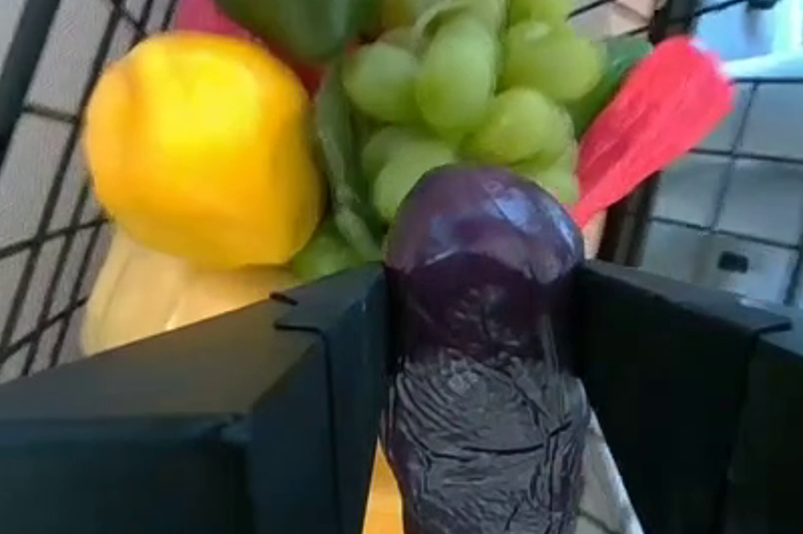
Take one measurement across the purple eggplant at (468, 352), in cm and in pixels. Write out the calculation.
Actual span ≈ 2.6 cm
Endpoints: (398, 352), (569, 352)
Span in pixels = 569 - 398 = 171 px
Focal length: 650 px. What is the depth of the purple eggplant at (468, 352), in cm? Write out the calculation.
Distance = focal length · actual span / span in pixels = 650 · 2.6 / 171 = 9.9 cm
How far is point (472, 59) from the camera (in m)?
0.15
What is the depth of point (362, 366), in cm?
7.8
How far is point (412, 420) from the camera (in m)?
0.10
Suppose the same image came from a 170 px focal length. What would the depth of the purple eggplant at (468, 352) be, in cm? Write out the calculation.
Distance = focal length · actual span / span in pixels = 170 · 2.6 / 171 = 2.6 cm
